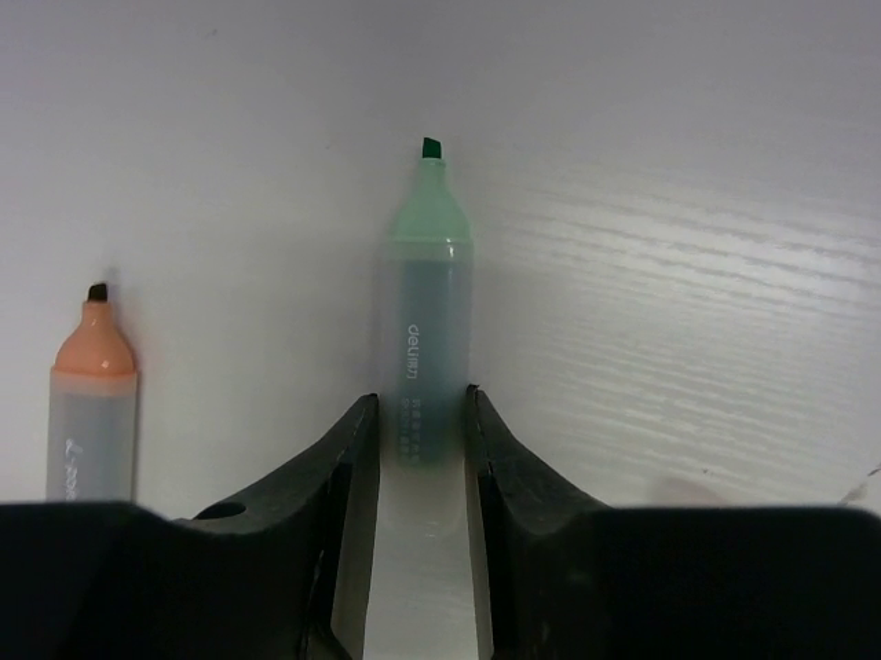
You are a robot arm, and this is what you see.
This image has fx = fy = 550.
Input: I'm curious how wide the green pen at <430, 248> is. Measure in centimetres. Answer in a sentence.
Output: From the image, the width of the green pen at <430, 248> is estimated at 2.2 centimetres.
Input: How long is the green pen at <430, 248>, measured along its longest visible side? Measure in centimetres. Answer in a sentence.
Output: In the real world, the longest dimension of the green pen at <430, 248> is about 8.6 centimetres.
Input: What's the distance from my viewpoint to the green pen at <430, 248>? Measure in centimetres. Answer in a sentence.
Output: The distance from the camera to the green pen at <430, 248> is 13.6 centimetres.
